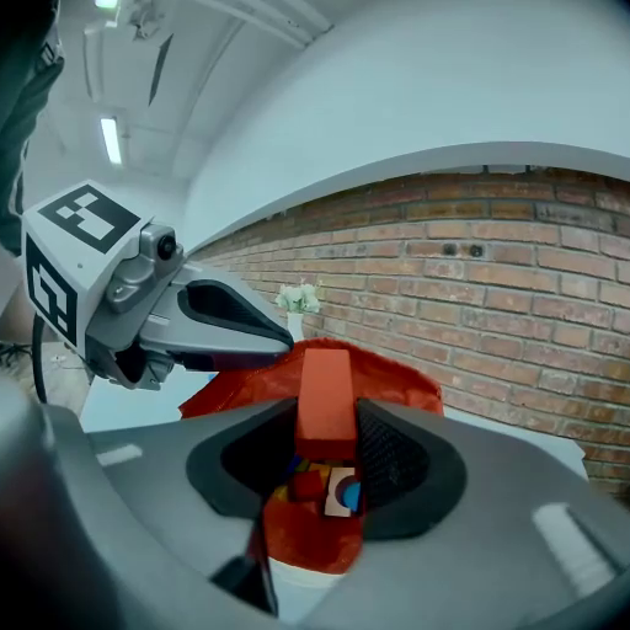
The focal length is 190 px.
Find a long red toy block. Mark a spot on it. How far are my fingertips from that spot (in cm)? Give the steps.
Where the fingertips would meet: pixel (318, 400), depth ≈ 10.7 cm
Long red toy block: pixel (324, 383), depth ≈ 10.2 cm
Ahead = object depth − fingertip depth = 10.2 − 10.7 = -0.5 cm
Right of the fingertips ≈ 0.4 cm
Down from the fingertips ≈ -1.3 cm
Total distance = √(ahead² + right² + down²) = √((-0.5)² + 0.4² + (-1.3)²) = 1.4 cm
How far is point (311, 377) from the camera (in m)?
0.105
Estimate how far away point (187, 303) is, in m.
0.106
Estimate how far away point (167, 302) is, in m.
0.099
